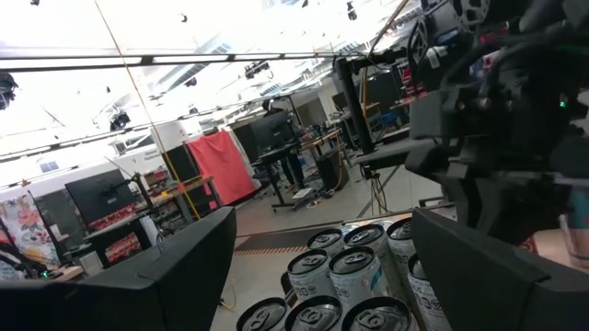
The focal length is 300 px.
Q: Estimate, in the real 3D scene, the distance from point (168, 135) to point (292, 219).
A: 8.4 feet.
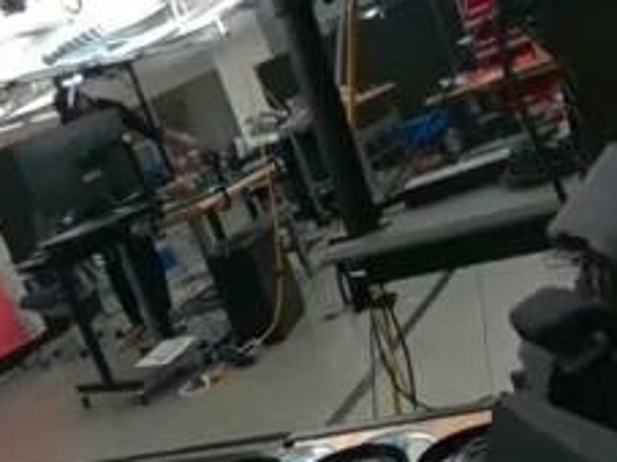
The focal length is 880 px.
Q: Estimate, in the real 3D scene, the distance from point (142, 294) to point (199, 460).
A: 5.1 feet.
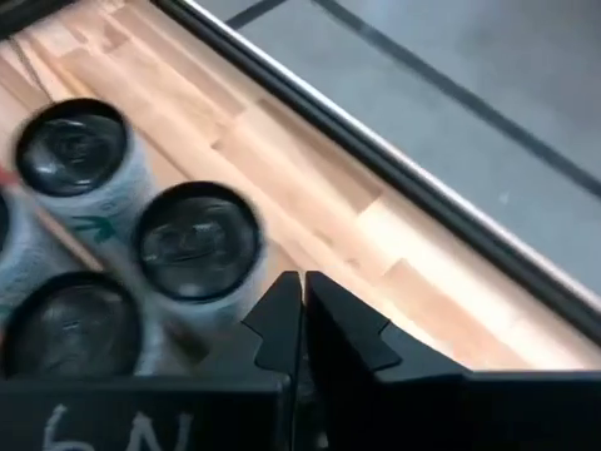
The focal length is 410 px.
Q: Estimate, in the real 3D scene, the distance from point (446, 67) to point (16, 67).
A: 5.5 feet.
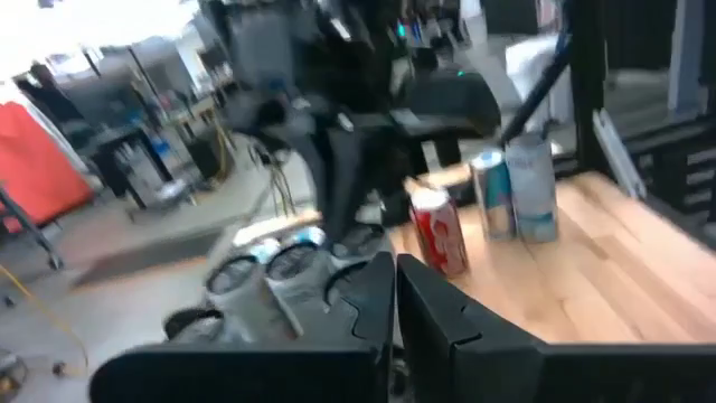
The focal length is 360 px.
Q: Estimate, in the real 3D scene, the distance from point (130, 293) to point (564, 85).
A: 9.9 feet.
